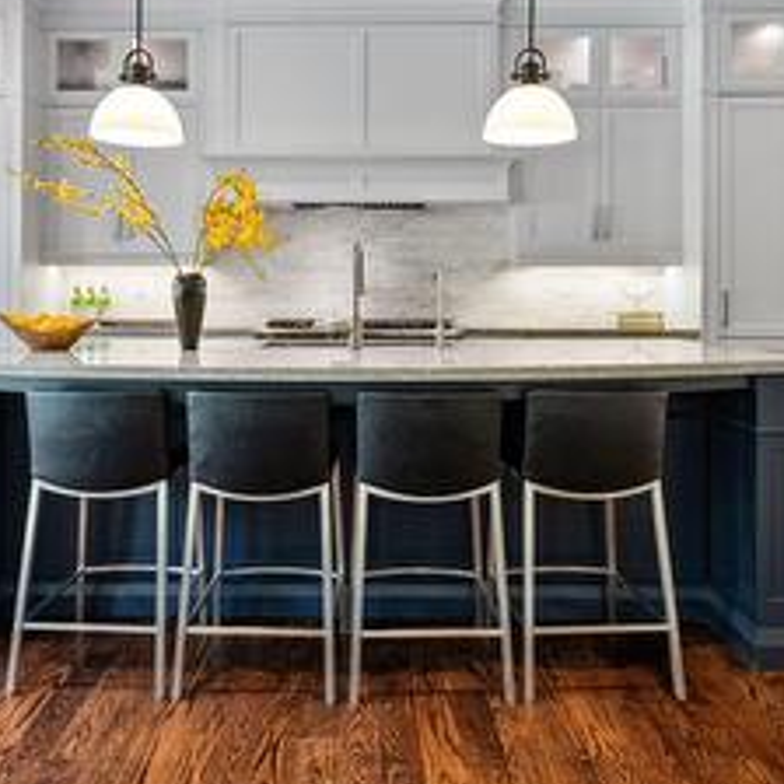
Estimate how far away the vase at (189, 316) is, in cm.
288.9
